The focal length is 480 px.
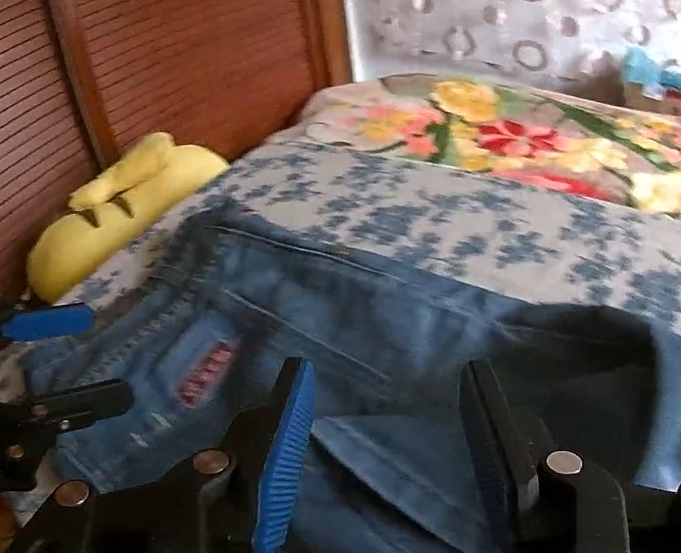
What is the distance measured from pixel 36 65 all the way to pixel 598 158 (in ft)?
3.819

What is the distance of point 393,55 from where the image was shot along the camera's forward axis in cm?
221.1

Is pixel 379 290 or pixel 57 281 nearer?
pixel 379 290

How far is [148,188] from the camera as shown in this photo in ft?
2.307

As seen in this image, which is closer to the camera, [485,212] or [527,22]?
[485,212]

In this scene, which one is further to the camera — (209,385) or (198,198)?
(198,198)

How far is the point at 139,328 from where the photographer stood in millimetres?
303

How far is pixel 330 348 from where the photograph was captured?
268 millimetres

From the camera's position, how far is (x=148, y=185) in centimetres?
70.4

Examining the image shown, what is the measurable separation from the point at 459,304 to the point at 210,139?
3.215 feet

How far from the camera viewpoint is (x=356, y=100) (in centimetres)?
117.9

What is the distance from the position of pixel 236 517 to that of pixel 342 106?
45.63 inches

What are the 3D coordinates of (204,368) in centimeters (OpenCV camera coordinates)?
(-7.9, 5.3, 27.1)

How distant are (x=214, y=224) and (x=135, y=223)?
0.375m

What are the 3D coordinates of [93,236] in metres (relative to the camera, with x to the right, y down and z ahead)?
(-0.355, -0.054, 0.630)

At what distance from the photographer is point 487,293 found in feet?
0.901

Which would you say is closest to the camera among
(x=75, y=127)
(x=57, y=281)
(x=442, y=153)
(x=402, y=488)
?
(x=402, y=488)

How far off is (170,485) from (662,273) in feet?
1.152

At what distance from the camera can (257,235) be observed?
1.117 feet

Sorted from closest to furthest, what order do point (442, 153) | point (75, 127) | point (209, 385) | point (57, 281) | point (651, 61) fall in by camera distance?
1. point (209, 385)
2. point (57, 281)
3. point (75, 127)
4. point (442, 153)
5. point (651, 61)

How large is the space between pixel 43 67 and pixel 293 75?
0.730 metres

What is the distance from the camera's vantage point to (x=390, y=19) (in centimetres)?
210.2

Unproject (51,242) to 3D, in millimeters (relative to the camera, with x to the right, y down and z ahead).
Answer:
(-417, -46, 608)
